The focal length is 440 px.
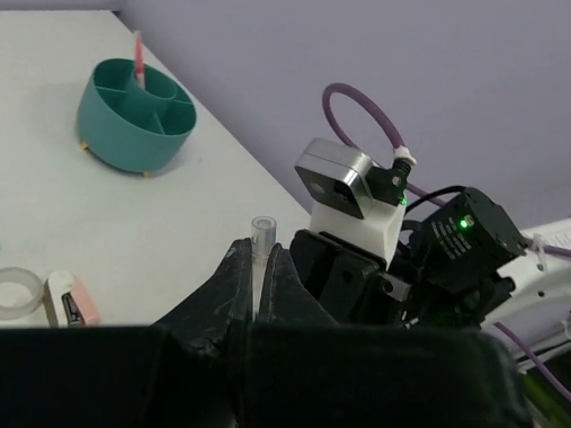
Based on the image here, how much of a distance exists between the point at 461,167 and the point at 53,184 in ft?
1.96

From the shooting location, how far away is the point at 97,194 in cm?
56.1

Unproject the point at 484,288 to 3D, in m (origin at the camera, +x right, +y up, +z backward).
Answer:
(0.157, -0.059, -0.350)

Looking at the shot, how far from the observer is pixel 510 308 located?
1.532ft

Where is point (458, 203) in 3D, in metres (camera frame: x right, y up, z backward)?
(0.116, 0.007, -0.297)

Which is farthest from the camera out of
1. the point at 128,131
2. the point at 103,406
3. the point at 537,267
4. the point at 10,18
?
the point at 10,18

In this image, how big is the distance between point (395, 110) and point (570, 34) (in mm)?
255

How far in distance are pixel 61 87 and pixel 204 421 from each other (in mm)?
694

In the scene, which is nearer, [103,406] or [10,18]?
[103,406]

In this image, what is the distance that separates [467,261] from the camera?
0.973ft

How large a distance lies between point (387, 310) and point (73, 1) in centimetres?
80.1

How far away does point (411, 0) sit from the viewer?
2.151 ft

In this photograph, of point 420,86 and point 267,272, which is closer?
point 267,272

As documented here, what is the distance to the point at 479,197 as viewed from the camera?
0.31 m

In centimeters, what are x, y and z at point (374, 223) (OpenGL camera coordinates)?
(5.2, -0.6, -26.1)

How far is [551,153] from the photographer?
65.2 cm

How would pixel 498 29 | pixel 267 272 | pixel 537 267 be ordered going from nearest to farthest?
pixel 267 272 → pixel 537 267 → pixel 498 29

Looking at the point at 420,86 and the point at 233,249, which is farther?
the point at 420,86

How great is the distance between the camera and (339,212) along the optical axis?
27.2 centimetres

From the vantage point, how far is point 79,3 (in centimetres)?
78.6

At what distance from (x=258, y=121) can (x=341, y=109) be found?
169 millimetres

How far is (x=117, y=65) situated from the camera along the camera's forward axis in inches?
23.17

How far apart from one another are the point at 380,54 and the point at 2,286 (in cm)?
60.5
